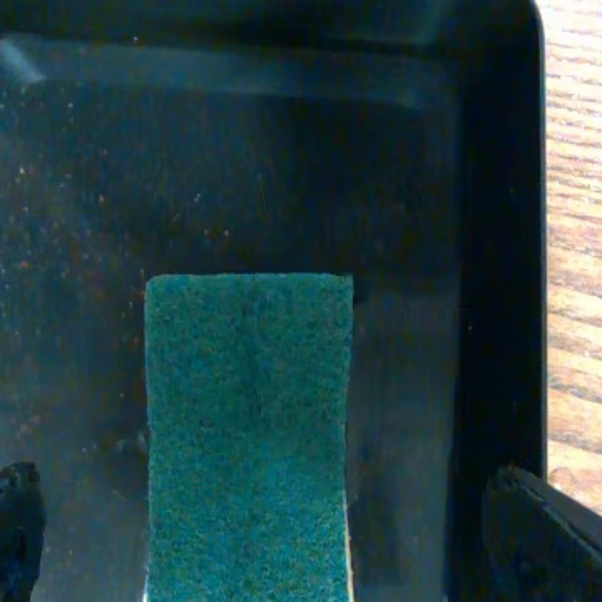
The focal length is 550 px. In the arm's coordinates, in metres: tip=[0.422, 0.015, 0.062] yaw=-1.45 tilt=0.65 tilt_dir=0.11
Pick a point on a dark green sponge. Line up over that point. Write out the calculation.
Dark green sponge: at (248, 333)
Spot straight below the gripper: (259, 468)
Gap right in the image ≈ -0.003 m
Gap up in the image ≈ 0.034 m
Image right, in the arm's axes = (cos(yaw), sin(yaw)) = (cos(-1.45), sin(-1.45)) = (0.121, -0.993)
Image up, in the arm's axes = (-sin(yaw), cos(yaw)) = (0.993, 0.121)
Move = gap right × image right + gap up × image up = -0.003 × (0.121, -0.993) + 0.034 × (0.993, 0.121) = (0.033, 0.007) m
New position = tip + move = (0.422, 0.015) + (0.033, 0.007) = (0.455, 0.022) m
Distance to move = √(0.033² + 0.007²) = 0.034 m
Lined up before moving (within 0.02 m)? 0.034 ≥ 0.02, so no
